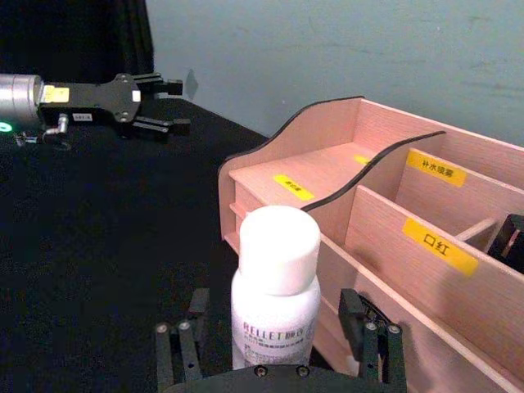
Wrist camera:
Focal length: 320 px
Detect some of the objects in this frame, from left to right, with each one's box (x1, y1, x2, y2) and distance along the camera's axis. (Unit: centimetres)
- black object: [38, 73, 190, 142]; 34.5 cm
- wooden storage box: [219, 97, 524, 393]; 29.2 cm
- black object: [488, 215, 524, 273]; 18.8 cm

